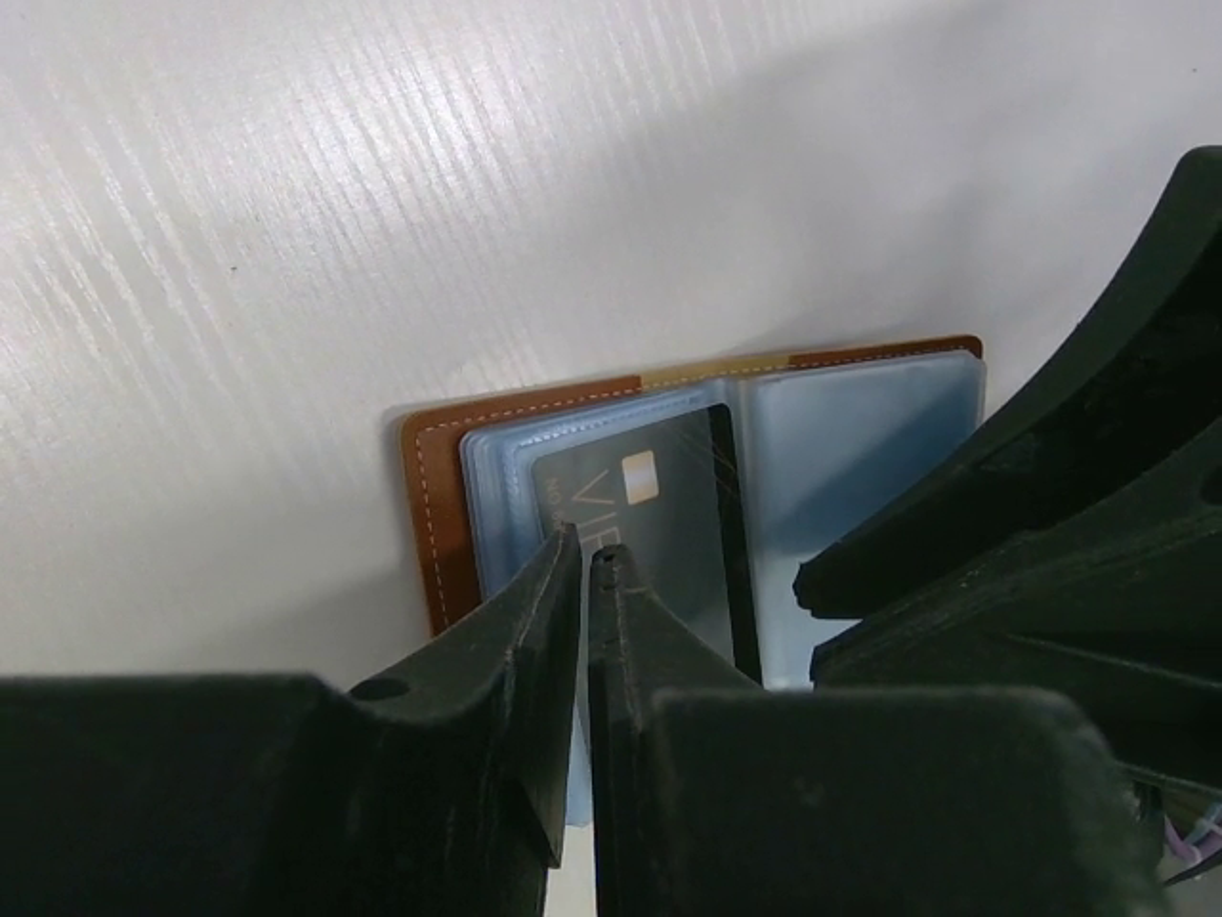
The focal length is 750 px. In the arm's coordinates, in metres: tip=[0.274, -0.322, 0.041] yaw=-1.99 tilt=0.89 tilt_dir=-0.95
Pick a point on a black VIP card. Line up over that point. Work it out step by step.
Black VIP card: at (652, 488)
Going straight down, the gripper lands at: (566, 554)
Gap right in the image ≈ 0.026 m
Gap up in the image ≈ 0.011 m
Image right, in the arm's axes = (cos(yaw), sin(yaw)) = (cos(-1.99), sin(-1.99)) = (-0.407, -0.913)
Image up, in the arm's axes = (-sin(yaw), cos(yaw)) = (0.913, -0.407)
Move = gap right × image right + gap up × image up = 0.026 × (-0.407, -0.913) + 0.011 × (0.913, -0.407) = (-0.001, -0.028) m
Goal = tip + move = (0.274, -0.322) + (-0.001, -0.028) = (0.273, -0.350) m
Distance to move = √((-0.001)² + (-0.028)²) = 0.028 m
Lined up already (within 0.02 m)? 0.028 ≥ 0.02, so no
